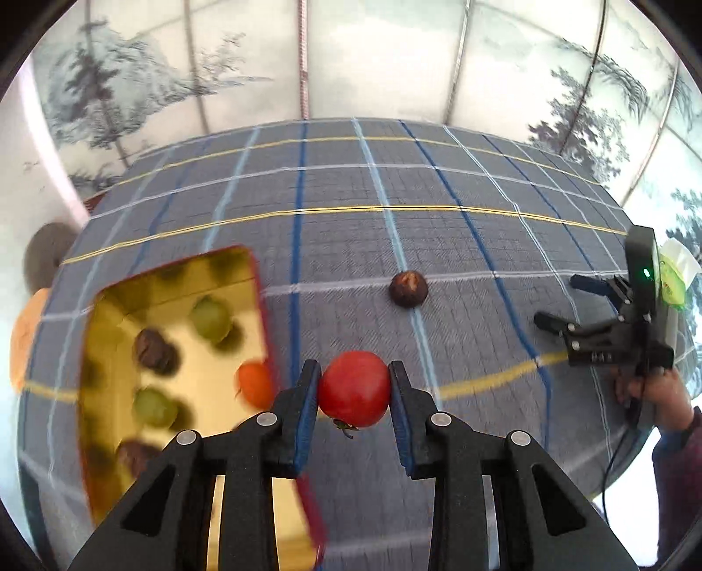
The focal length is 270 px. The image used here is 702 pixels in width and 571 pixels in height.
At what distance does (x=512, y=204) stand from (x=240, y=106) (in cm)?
96.0

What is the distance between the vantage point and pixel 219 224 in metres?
0.292

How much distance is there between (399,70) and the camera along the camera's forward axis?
624 millimetres

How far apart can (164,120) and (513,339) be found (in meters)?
1.362

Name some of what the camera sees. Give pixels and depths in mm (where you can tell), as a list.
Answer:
- red tomato (354, 389): 99 mm
- brown round fruit (409, 288): 225 mm
- gold-lined red box (114, 308)

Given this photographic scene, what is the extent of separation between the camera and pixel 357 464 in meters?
0.164

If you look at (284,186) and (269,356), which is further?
(284,186)

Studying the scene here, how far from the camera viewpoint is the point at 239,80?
26.01 inches

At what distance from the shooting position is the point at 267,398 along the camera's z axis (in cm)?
16.1

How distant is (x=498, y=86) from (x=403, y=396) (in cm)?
104.1

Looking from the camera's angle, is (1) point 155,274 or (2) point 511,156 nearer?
(1) point 155,274

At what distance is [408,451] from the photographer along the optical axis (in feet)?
0.219

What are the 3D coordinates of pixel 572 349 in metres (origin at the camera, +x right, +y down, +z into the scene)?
(0.185, 0.044, 0.166)

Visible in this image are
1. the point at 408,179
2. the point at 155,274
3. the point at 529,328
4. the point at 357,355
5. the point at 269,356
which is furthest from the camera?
the point at 408,179

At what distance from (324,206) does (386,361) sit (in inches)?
7.88

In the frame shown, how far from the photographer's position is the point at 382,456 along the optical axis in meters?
0.167

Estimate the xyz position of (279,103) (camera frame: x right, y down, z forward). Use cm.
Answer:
(-24.9, -66.4, 72.8)

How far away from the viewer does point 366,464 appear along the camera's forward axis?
0.539ft
